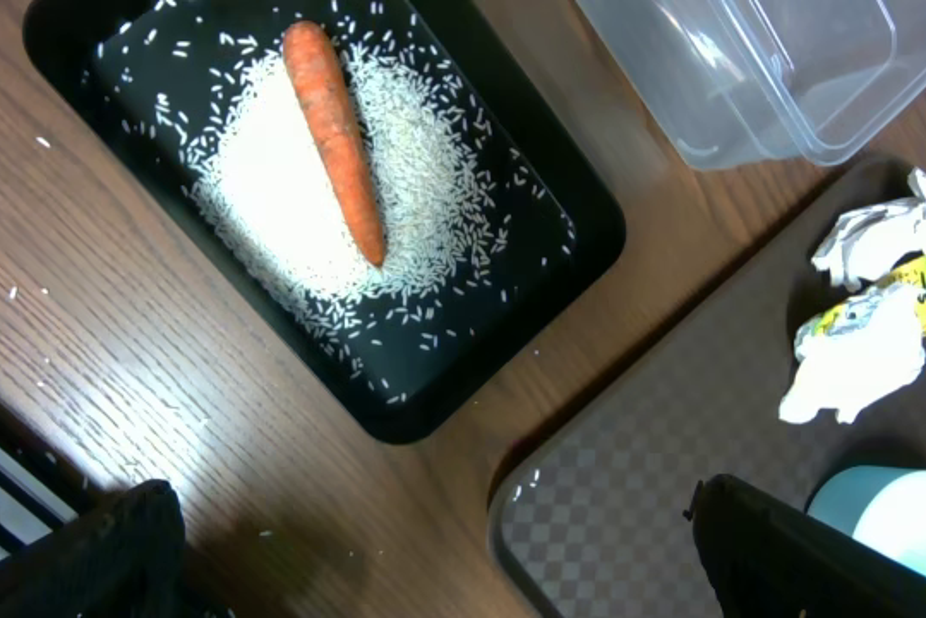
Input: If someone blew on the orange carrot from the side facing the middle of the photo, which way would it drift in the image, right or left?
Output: Left
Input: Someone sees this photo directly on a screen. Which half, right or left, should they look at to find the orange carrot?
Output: Left
